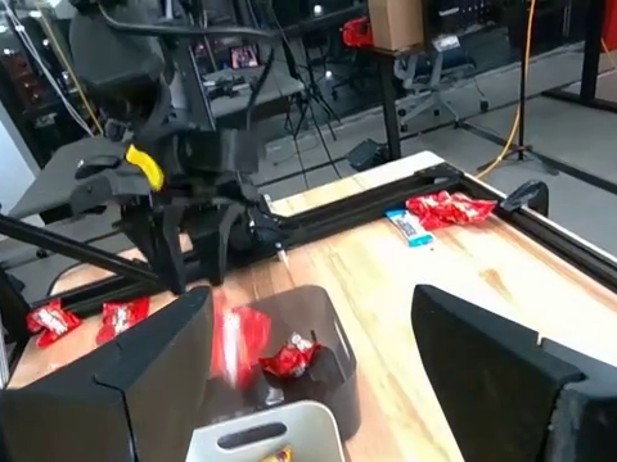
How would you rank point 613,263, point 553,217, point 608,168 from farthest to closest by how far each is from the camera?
point 608,168
point 553,217
point 613,263

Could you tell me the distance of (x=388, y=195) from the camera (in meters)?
0.715

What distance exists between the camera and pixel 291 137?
12.019ft

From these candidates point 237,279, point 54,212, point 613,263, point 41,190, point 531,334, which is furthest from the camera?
point 41,190

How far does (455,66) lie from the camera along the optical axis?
3104mm

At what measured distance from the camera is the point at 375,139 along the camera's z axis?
3.256 m

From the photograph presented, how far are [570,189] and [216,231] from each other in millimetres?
2284

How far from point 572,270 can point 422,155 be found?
15.82 inches

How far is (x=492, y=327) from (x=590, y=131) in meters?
3.129

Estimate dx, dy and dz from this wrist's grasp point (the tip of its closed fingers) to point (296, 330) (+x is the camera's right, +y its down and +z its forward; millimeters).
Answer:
(-17, 94, 361)

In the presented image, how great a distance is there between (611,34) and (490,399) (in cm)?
452.7

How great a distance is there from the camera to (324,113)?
12.129 ft

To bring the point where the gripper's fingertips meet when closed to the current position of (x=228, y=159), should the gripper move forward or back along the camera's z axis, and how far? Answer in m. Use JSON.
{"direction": "forward", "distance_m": 0.216}

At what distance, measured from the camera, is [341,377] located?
0.435 meters

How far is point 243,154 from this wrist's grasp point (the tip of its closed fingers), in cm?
24.5

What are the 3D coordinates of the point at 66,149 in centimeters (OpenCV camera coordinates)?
(-83.3, -28.1, 136.5)

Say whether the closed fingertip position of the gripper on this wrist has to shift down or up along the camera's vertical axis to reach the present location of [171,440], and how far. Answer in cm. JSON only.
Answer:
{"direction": "down", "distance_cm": 2.0}

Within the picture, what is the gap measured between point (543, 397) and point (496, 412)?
0.013 meters

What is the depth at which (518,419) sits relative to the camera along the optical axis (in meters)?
0.069

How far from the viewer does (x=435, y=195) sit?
678 millimetres

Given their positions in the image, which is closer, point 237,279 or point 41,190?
point 237,279

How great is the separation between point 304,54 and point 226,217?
3.369 meters

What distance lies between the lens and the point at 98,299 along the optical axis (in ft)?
2.085

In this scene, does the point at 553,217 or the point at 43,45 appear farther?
the point at 43,45

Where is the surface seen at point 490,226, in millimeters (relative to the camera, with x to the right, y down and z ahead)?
(254, -6, 601)

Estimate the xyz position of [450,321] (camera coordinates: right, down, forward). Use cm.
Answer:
(2.9, 1.9, 8.8)

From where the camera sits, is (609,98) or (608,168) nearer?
(608,168)
